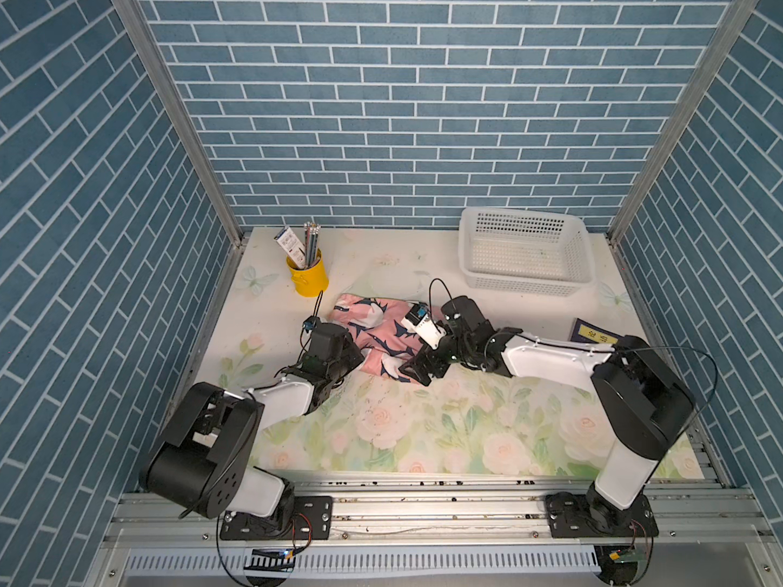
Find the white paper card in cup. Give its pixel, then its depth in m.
(285, 237), 0.984 m
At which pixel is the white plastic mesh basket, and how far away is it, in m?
(517, 252), 1.190 m
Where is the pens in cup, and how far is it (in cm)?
(311, 231), 99.7 cm
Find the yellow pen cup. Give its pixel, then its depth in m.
(312, 281), 1.031 m
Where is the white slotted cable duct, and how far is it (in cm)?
(198, 562), 71.0 cm
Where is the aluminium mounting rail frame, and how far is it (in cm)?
(402, 512), 76.6 cm
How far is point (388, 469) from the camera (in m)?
0.81
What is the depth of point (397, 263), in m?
1.16
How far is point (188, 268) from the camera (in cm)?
101.1
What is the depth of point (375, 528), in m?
0.74
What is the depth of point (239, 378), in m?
0.93
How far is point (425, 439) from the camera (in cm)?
84.6
